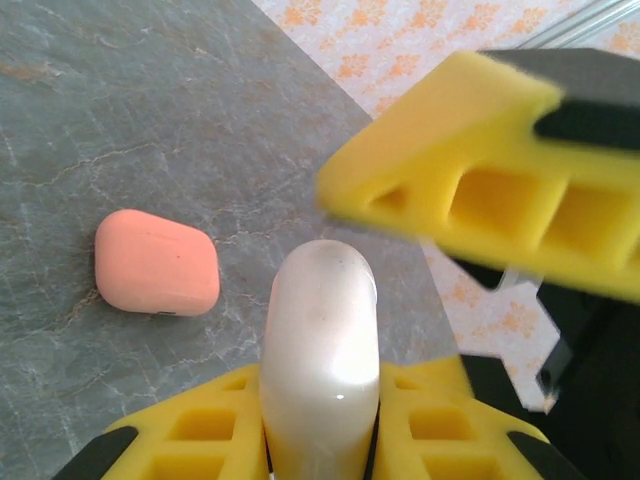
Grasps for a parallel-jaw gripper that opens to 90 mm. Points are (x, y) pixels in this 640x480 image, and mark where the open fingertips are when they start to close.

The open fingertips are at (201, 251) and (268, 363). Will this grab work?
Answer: No

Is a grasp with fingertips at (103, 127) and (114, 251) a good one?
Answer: No

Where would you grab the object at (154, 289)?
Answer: [[149, 211], [153, 342]]

